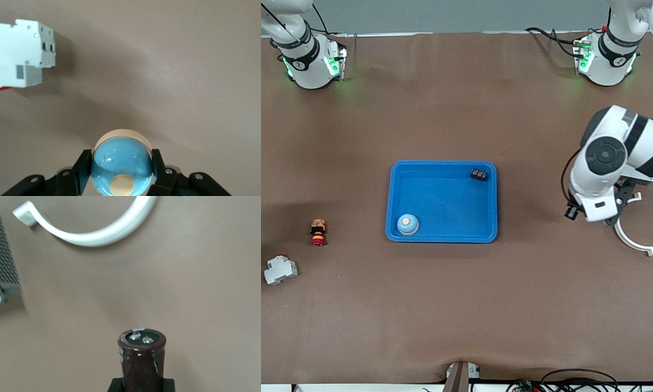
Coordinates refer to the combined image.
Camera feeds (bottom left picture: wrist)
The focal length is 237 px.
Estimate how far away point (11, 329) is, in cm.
30.5
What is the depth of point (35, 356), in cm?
30.1
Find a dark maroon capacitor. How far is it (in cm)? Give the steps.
Position in the image: (141, 377)
Opposite edges: (122, 380), (163, 380)
Span in pixels = 163 - 122 = 41 px
True span ≈ 2.5 cm
Distance = focal length × true span / span in pixels = 237 × 2.5 / 41 = 14.5 cm
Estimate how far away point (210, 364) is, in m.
0.27
